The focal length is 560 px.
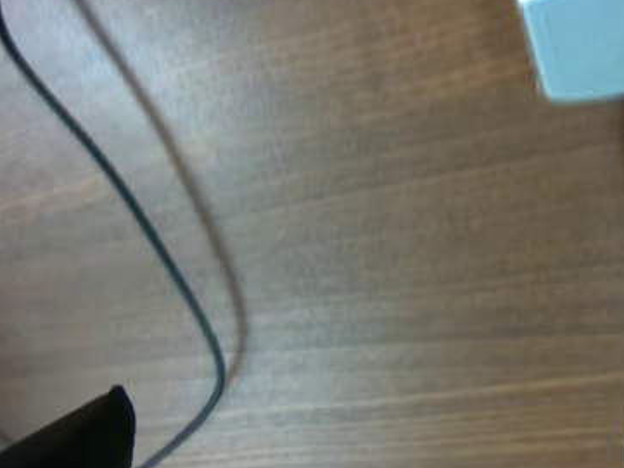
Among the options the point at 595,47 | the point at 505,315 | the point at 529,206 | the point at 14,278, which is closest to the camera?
the point at 595,47

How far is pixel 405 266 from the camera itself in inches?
8.59

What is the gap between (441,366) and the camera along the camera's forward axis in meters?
0.232

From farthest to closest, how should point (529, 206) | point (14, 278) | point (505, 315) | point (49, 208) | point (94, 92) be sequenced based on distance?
point (14, 278) → point (49, 208) → point (94, 92) → point (505, 315) → point (529, 206)

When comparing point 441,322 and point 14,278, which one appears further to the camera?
point 14,278

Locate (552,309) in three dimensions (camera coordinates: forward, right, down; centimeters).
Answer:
(20.5, 9.2, 2.9)

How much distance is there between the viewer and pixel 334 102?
20.1 cm

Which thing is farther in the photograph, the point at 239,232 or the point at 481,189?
the point at 239,232

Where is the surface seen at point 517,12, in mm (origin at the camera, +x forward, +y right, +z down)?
(168, 65, -70)

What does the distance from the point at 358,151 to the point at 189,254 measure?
0.302 feet

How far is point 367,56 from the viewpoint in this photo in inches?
7.49

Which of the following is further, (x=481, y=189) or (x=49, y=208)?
(x=49, y=208)

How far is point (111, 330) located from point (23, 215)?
6.7cm

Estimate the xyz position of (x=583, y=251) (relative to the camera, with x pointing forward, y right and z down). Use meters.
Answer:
(0.192, 0.098, 0.006)

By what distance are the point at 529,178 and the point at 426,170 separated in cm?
3.7

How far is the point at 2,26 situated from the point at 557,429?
0.913 feet

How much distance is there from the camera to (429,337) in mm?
228

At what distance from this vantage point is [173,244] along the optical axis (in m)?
0.251

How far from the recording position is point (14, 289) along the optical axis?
0.968 ft

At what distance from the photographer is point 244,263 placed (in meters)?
0.243

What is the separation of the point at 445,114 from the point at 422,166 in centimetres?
2.1

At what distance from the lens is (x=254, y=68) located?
0.676ft
